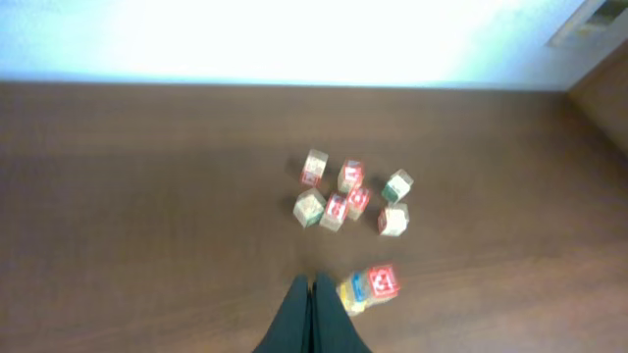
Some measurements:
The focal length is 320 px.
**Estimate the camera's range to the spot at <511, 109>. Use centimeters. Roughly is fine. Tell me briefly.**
The depth is 73cm.

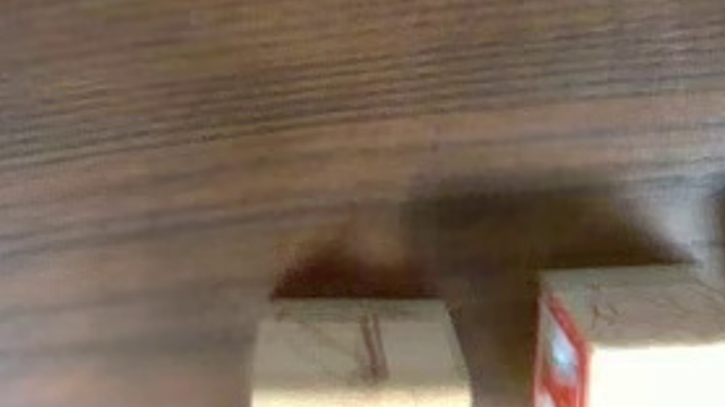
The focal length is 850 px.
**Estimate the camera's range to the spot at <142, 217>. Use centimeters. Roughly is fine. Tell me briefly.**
The depth is 15cm.

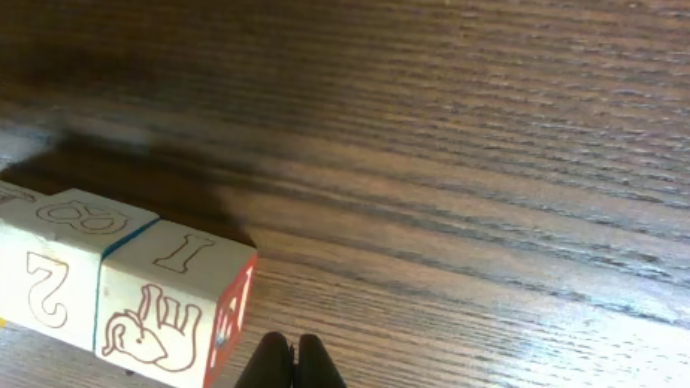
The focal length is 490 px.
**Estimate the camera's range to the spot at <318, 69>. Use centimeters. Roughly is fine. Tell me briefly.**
The depth is 12cm.

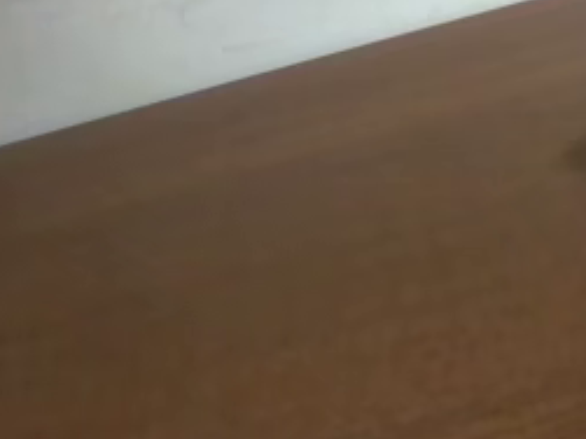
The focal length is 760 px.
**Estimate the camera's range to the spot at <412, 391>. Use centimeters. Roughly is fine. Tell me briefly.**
The depth is 32cm.

